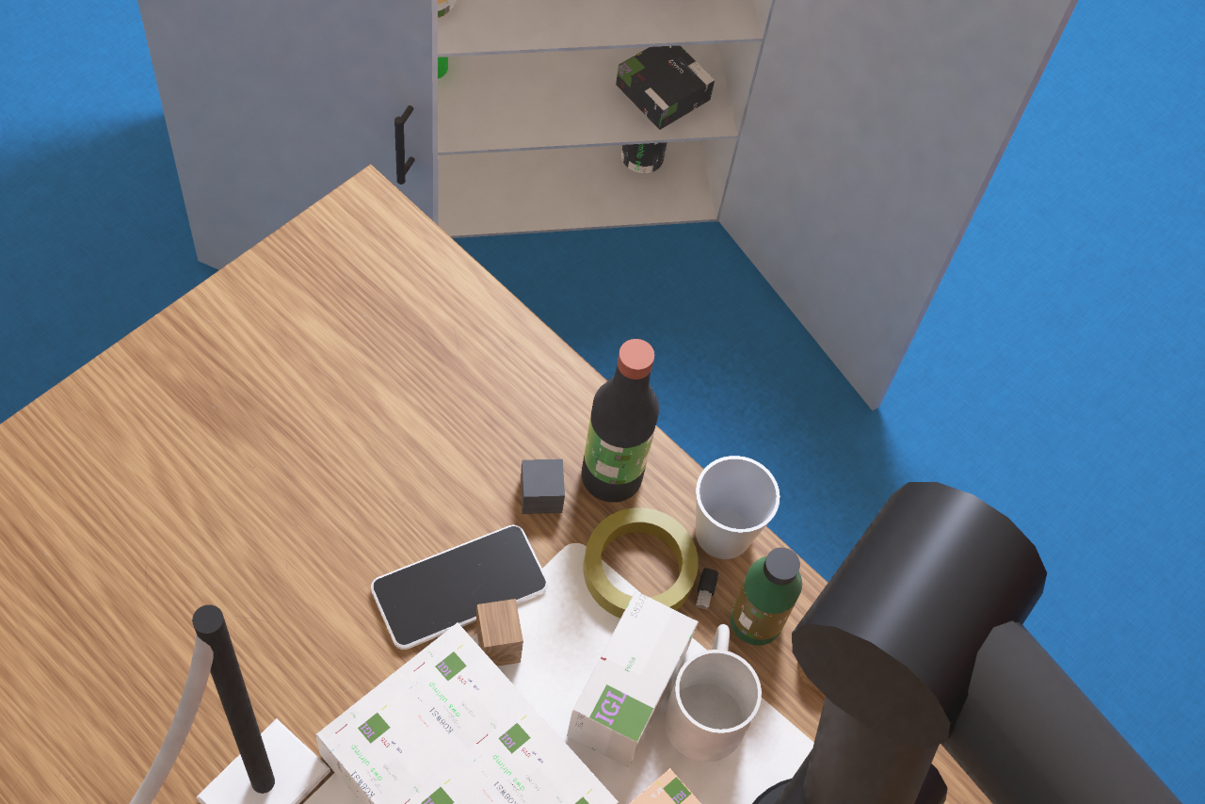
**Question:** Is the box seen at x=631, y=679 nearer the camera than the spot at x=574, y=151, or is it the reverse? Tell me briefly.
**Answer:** The box seen at x=631, y=679 is the nearer one.

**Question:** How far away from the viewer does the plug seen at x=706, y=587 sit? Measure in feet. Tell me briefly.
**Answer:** Approximately 5.0 ft.

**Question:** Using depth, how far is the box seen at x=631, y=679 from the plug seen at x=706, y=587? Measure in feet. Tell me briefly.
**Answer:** It comes to 0.5 ft.

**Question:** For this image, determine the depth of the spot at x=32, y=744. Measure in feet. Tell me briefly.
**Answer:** I'd say 4.7 ft.

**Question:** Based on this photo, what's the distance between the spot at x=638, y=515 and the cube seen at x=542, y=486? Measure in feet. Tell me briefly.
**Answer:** 0.3 ft

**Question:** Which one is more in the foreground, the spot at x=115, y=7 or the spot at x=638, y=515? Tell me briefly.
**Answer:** The spot at x=638, y=515 is closer to the camera.

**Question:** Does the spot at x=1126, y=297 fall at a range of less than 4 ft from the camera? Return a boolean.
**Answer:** False

